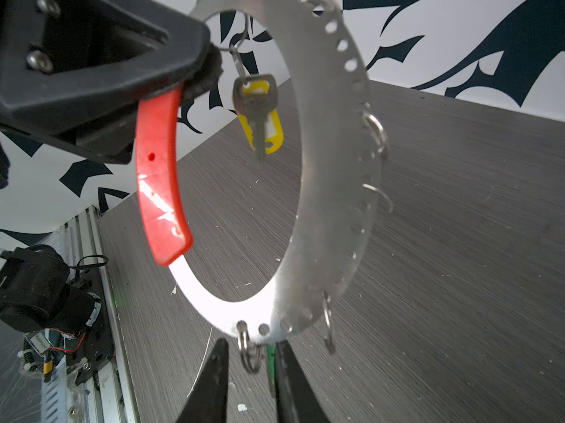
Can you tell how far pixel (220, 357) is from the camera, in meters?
Roughly 0.078 m.
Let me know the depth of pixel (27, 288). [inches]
Roughly 10.4 in.
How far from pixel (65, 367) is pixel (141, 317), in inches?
Roughly 4.9 in.
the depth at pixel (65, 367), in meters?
Roughly 0.317 m.
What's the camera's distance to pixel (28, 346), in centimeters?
Roughly 34.3 cm.
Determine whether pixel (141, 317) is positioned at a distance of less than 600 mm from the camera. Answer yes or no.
Yes.
